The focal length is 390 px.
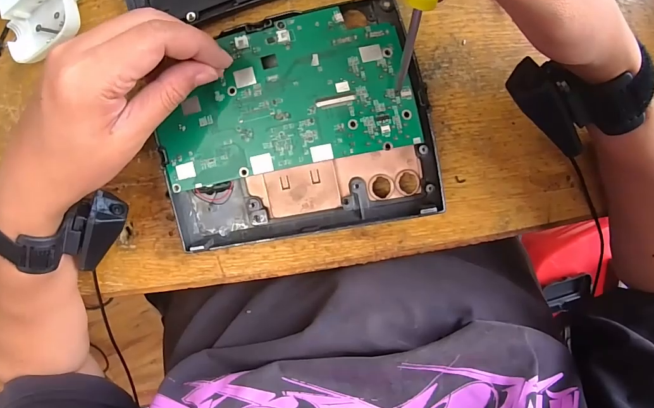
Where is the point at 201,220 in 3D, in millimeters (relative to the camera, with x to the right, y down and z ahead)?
(-95, 12, 285)

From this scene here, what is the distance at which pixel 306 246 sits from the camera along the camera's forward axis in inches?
11.35

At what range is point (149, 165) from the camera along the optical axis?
0.28 m

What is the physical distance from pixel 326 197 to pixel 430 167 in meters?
0.08

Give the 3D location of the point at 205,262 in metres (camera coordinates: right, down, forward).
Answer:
(-0.096, 0.047, 0.295)

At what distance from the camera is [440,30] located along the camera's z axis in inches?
10.10

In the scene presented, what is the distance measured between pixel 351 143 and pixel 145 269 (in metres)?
0.20

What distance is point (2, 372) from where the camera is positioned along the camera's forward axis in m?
0.24

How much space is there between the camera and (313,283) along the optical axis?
293 millimetres

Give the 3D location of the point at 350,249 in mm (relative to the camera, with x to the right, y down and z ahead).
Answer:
(18, 33, 287)

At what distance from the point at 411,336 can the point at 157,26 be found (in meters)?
0.25

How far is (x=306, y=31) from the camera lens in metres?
0.24

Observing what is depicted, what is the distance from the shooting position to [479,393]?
229mm

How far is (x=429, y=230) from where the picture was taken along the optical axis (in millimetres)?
282

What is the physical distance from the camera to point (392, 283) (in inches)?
11.04

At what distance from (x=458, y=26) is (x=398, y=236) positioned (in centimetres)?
16.2
